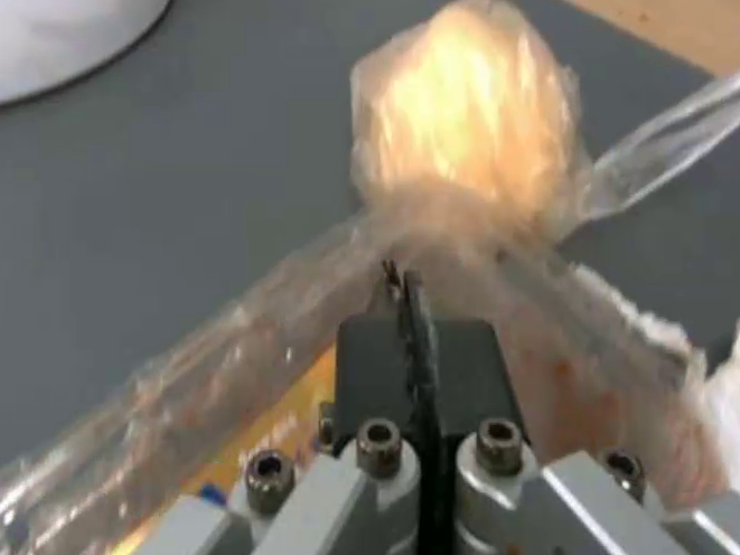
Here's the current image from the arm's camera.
Where along the depth axis is the surface at (258, 167), counting from the camera?
Answer:
24.6 centimeters
From this vantage point, how far off is the surface at (590, 130)?
Answer:
25.1 centimeters
Looking at this photo, would you say the surface at (474, 95) is nearer to the camera than the surface at (258, 35)?
Answer:
Yes
how far the surface at (590, 130) from the surface at (500, 515)
Answer:
19.8 centimeters
If I drew a straight line from the surface at (202, 148) to the surface at (61, 385), how long would it be?
Answer:
10.6 centimeters
Could you tell me how far apart the surface at (258, 35) and the surface at (474, 95) really are?
Answer:
17.7 centimeters
Let me know the depth of the surface at (202, 148).
Answer:
25.5 centimeters
Which sits closer to the camera, the surface at (500, 515) or the surface at (61, 385), in this frame?
Answer:
The surface at (500, 515)
